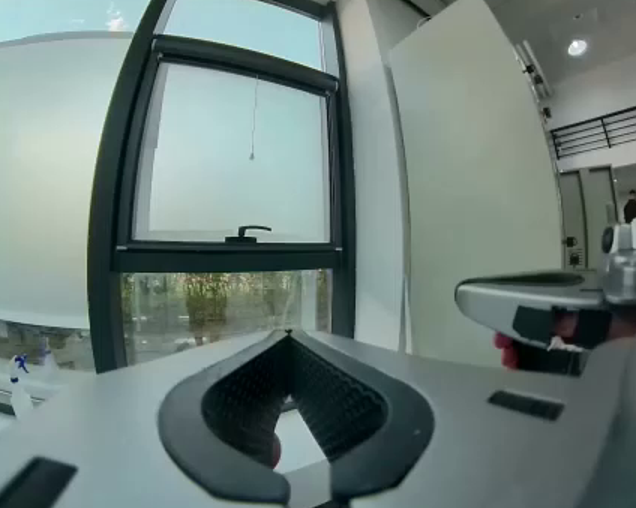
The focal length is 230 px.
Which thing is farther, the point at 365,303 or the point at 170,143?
the point at 365,303

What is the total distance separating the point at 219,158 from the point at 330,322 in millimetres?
874

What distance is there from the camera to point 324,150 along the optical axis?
0.978 metres

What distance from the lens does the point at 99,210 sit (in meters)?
0.478

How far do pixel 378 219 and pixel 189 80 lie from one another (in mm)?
952

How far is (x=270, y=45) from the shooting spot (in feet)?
2.698

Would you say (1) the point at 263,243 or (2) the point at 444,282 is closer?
(2) the point at 444,282

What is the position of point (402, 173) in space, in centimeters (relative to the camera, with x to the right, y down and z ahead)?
(30.1, -27.5, 74.6)

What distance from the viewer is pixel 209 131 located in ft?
2.398

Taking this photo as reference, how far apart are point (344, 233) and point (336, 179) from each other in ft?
0.770

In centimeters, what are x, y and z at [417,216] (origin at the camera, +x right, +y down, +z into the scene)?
(31.9, -11.4, 69.8)

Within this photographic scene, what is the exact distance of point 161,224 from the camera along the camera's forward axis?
0.668 metres

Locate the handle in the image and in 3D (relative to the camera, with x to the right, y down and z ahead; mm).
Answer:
(242, 239), at (-274, -52, 789)

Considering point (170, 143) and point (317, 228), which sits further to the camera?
point (317, 228)

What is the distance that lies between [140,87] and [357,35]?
3.343 feet

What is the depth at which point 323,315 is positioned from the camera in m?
1.077

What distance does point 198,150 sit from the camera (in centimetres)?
71.7

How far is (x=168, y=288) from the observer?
712 mm
